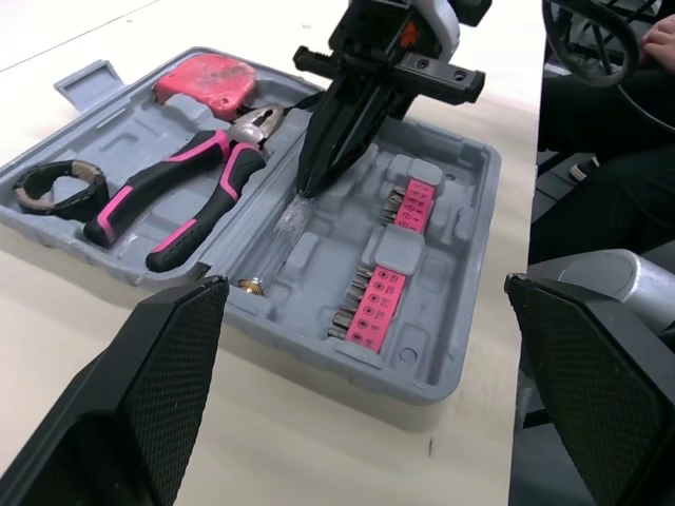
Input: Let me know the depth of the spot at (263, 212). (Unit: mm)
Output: 216 mm or so.
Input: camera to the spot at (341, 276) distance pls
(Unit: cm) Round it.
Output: Estimated at 21 cm.
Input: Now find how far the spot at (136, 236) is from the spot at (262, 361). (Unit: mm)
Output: Around 91 mm, point to point.
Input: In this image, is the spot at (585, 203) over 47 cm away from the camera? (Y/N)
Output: Y
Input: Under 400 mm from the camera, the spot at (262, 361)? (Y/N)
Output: Y
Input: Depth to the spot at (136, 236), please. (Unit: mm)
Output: Looks like 206 mm.
